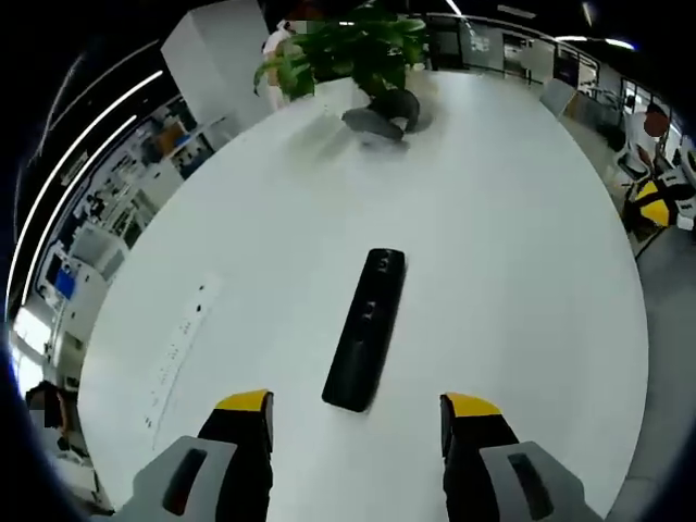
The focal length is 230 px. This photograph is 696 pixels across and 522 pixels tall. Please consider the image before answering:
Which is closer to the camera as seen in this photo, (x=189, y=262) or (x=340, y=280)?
(x=340, y=280)

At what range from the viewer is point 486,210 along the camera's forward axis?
9.55 inches

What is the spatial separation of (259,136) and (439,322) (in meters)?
0.73

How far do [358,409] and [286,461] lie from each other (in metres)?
0.09

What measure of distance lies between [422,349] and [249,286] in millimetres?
204

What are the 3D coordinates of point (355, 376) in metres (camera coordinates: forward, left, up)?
(0.168, 0.004, -0.076)

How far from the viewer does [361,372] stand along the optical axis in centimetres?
17.0

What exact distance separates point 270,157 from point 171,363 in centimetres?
45.7

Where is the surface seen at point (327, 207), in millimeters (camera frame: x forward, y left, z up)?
(297, 43, 96)

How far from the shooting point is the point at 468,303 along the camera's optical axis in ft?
0.63

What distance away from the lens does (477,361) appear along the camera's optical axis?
0.16m

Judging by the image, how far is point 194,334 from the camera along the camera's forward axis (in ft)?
0.77

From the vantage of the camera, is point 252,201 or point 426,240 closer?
point 426,240

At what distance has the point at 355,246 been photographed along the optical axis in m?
0.25

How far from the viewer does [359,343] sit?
18.2cm

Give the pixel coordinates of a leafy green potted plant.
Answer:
(353, 49)

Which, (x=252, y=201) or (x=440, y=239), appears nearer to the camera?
(x=440, y=239)

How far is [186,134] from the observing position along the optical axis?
5.501ft
